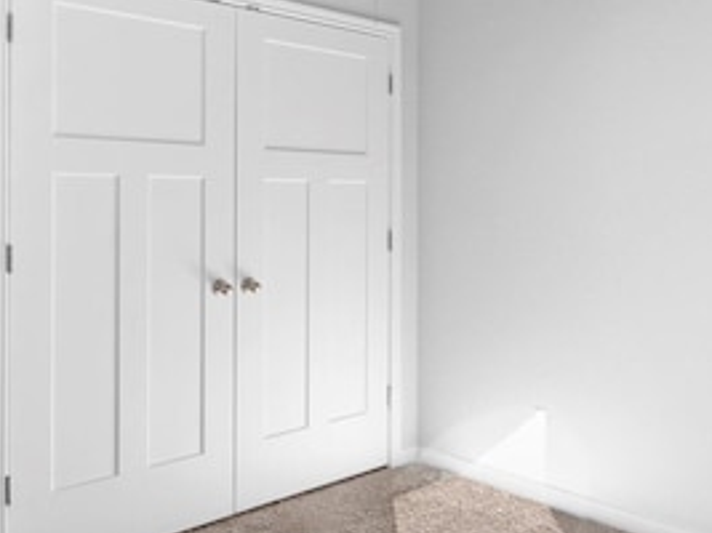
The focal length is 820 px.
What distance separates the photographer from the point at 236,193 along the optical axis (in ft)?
10.3

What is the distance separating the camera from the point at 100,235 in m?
2.87

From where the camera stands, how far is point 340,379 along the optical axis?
3501 millimetres

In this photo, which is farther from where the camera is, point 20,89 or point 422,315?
point 422,315

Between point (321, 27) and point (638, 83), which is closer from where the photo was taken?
point (638, 83)

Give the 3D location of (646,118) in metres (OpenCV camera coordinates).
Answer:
(1.00, -0.51, 2.65)

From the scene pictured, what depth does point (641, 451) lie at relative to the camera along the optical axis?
2778mm

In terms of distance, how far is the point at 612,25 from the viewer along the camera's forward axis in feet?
8.99

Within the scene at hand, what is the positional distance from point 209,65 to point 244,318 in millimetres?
929

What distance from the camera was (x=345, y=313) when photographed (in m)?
3.50

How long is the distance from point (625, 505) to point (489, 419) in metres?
0.71

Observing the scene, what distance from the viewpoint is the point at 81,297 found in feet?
9.36

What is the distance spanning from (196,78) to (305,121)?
0.48 m

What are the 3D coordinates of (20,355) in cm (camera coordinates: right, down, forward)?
(-97, 26, 276)

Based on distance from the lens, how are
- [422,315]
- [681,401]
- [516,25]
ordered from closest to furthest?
[681,401]
[516,25]
[422,315]

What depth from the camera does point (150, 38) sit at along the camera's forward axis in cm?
291

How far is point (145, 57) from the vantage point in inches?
114

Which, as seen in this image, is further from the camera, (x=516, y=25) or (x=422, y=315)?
(x=422, y=315)

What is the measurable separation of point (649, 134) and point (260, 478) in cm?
194

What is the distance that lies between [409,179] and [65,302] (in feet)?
4.85

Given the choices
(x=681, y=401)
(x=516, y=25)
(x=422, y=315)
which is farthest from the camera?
(x=422, y=315)

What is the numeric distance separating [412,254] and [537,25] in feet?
3.88

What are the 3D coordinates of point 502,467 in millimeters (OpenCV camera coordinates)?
(608, 819, 3344)
